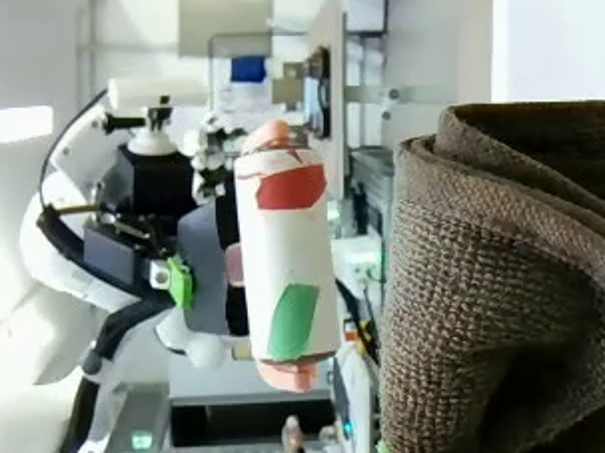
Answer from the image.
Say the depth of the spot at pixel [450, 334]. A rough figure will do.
About 0.1 m

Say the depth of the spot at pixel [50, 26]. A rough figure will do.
About 4.6 m

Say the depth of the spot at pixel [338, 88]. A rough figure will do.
About 2.1 m

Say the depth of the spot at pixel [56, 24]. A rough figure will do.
About 4.7 m

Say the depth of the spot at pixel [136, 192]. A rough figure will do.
About 0.6 m

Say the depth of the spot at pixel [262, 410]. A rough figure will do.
About 5.6 m

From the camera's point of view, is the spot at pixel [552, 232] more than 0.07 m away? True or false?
True

